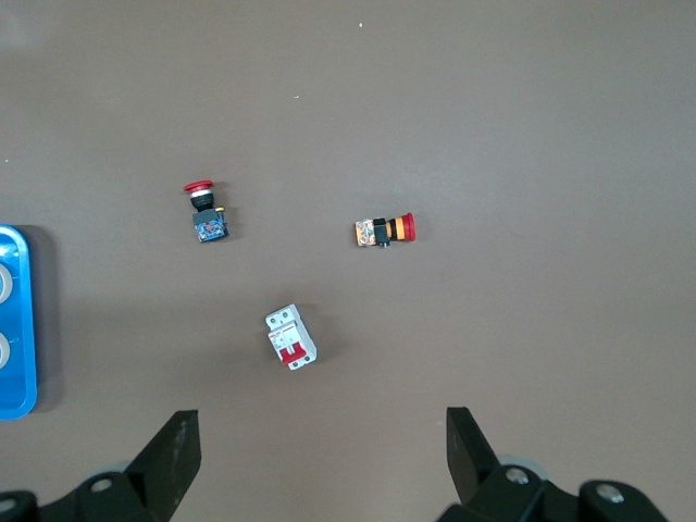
The Euclidean distance from the surface at (x=417, y=385) to the surface at (x=359, y=220) measures 0.246m.
The surface at (x=598, y=393) and the surface at (x=231, y=501) are 0.550m apart.
From the lens, the surface at (x=459, y=238) is about 0.579m away.
From the viewpoint of this photo, the surface at (x=190, y=481) is 0.138m away.
